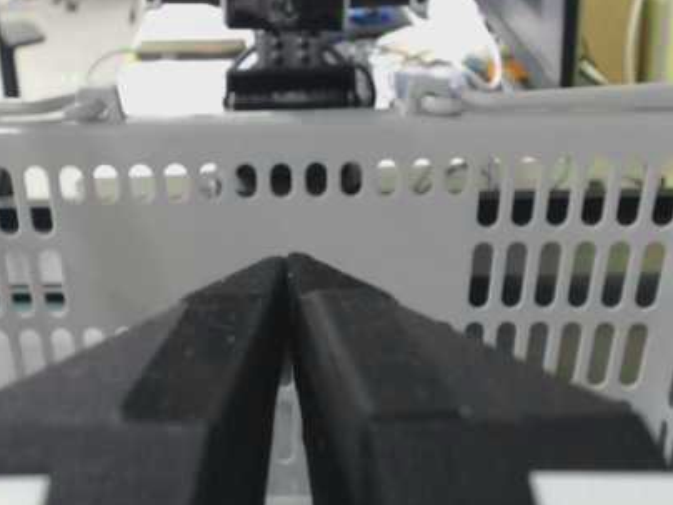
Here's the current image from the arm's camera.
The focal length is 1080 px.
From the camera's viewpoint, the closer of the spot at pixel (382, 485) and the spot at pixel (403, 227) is the spot at pixel (382, 485).
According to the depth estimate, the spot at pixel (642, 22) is 51.4 inches from the camera.
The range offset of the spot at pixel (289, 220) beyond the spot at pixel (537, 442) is 12.9 inches.
